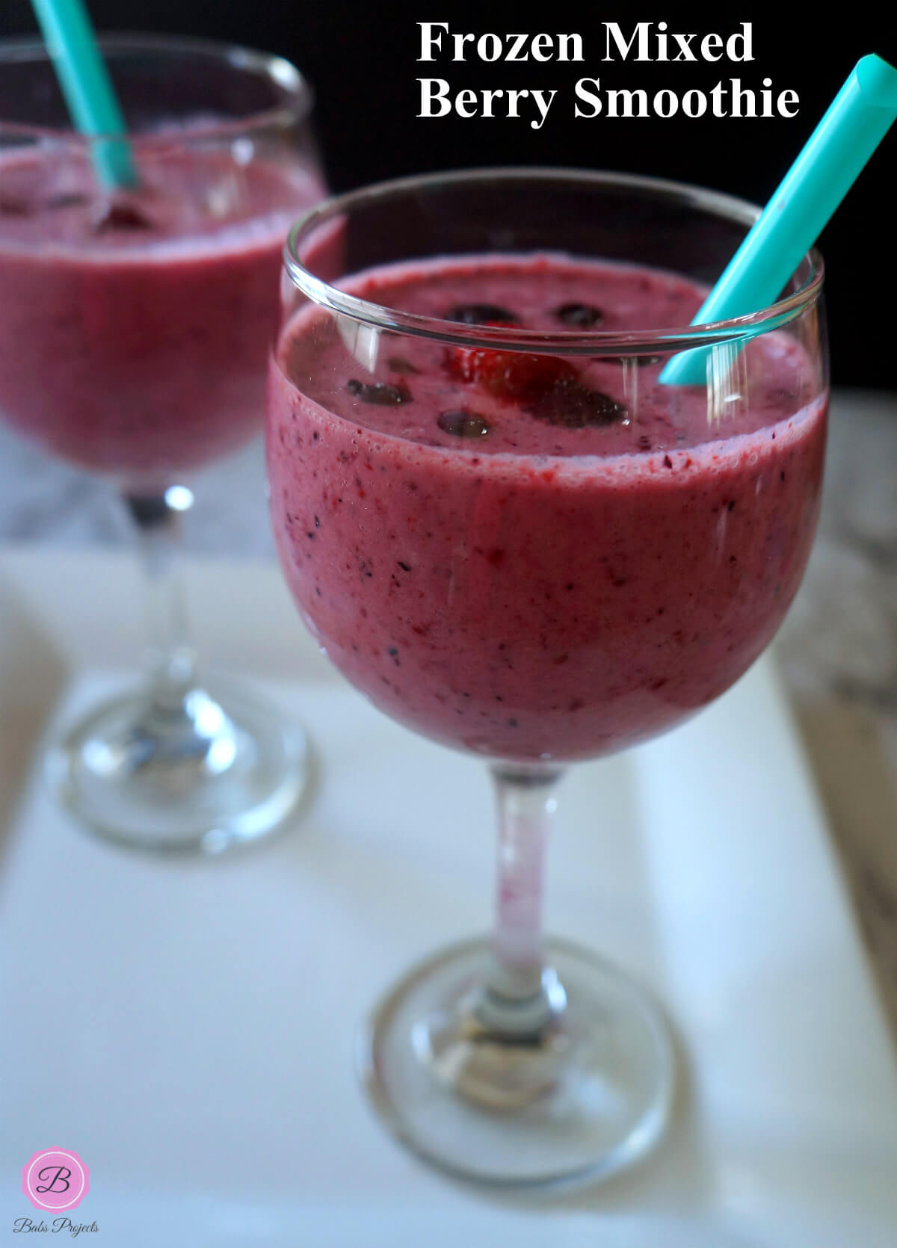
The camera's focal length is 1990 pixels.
Question: How long is the glass rim at 546,337, as best you can tell?
Answer: 8.3 cm

Question: Can u tell how long the wine glass at 537,575 is
Answer: 16.4 cm

Question: Range to the glass foot base at 519,1080?
Answer: 39.3 cm

Question: How wide does the hand have to open to take the wine glass at 537,575?
Answer: 8.4 cm

Question: check: width of the glass foot base at 519,1080 < 9.1 cm? Answer yes or no.
Answer: yes

Question: Could you estimate how far the glass rim at 546,337 is from the camera?
Answer: 28.9 cm

Question: Which is closer to where the photo was taken from, the glass stem at 520,906 or the raspberry?
Answer: the raspberry

